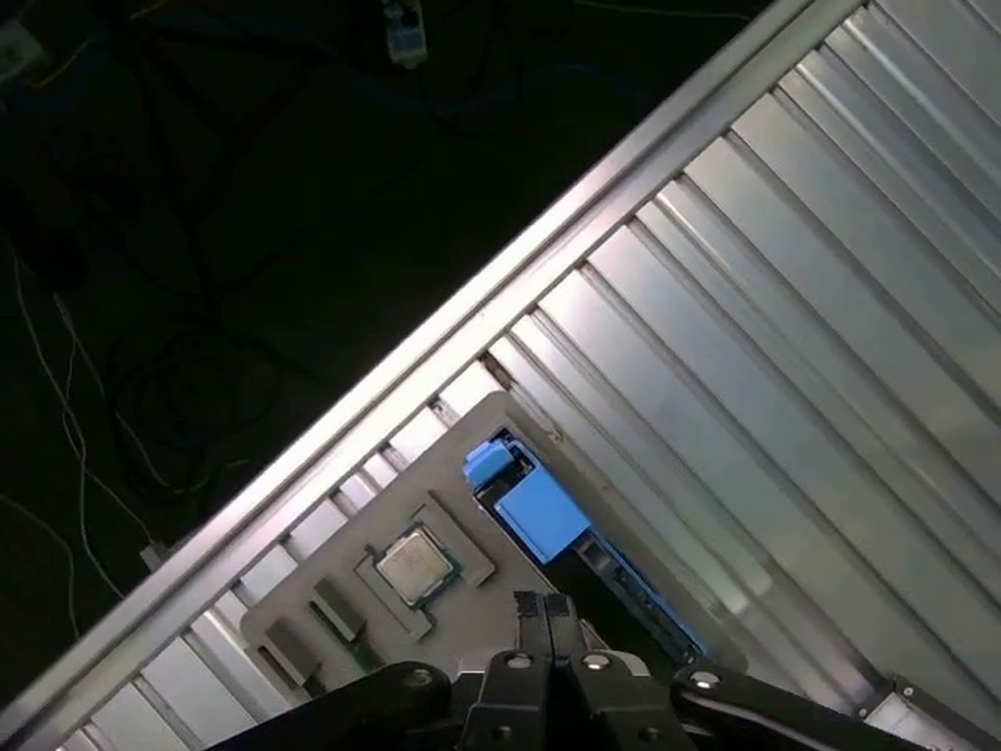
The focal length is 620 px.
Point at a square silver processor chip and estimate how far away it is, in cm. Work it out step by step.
Location: (415, 567)
Opposite edges: (394, 543), (434, 589)
Span in the image = √((434 - 394)² + (589 - 543)²) = 61 px
True span ≈ 3.4 cm
Depth = focal length × true span / span in the image = 620 × 3.4 / 61 = 34.6 cm
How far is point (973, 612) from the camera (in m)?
0.359
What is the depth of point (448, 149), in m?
1.206
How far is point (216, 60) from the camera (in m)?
1.204
